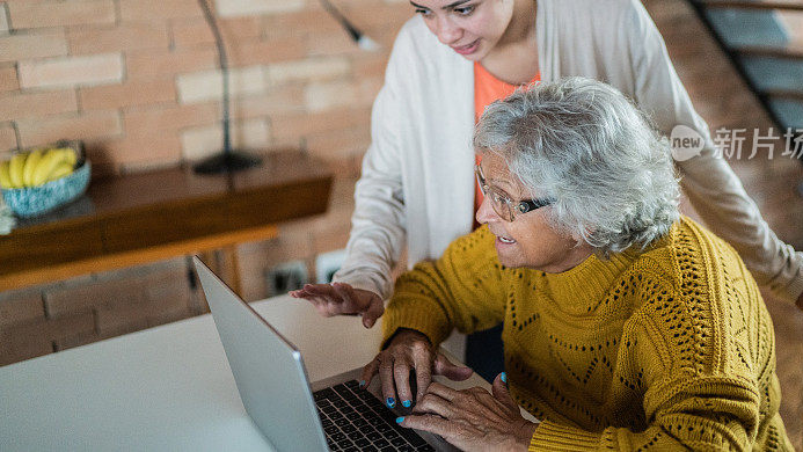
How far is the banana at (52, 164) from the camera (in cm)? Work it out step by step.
Edge pixels: (32, 185), (72, 150)
True span ≈ 15.6 cm
Apparent span = sqrt((72 - 32)^2 + (185 - 150)^2) = 53 px
Focal length ≈ 820 px
Distance from the camera = focal length * true span / apparent span = 820 * 15.6 / 53 = 241.4 cm
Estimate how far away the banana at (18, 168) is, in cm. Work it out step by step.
Edge pixels: (19, 154), (16, 188)
True span ≈ 9.7 cm
Apparent span = sqrt((19 - 16)^2 + (188 - 154)^2) = 34 px
Distance from the camera = focal length * true span / apparent span = 820 * 9.7 / 34 = 233.9 cm
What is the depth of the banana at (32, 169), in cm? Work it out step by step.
Edge pixels: (37, 149), (25, 186)
True span ≈ 11.1 cm
Apparent span = sqrt((37 - 25)^2 + (186 - 149)^2) = 39 px
Distance from the camera = focal length * true span / apparent span = 820 * 11.1 / 39 = 233.4 cm
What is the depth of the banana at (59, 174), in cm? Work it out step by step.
Edge pixels: (44, 182), (74, 167)
True span ≈ 9.7 cm
Apparent span = sqrt((74 - 44)^2 + (182 - 167)^2) = 34 px
Distance from the camera = focal length * true span / apparent span = 820 * 9.7 / 34 = 233.9 cm
